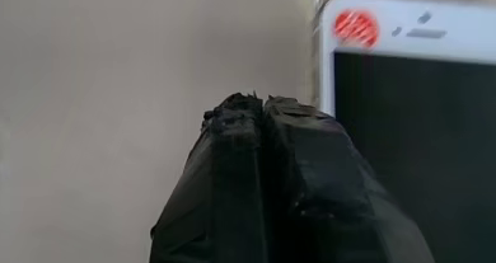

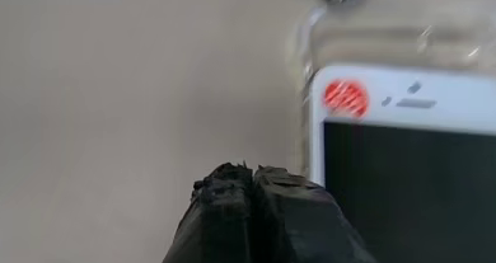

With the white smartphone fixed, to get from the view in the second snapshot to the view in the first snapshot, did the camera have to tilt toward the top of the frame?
no
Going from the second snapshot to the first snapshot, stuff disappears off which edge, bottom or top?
top
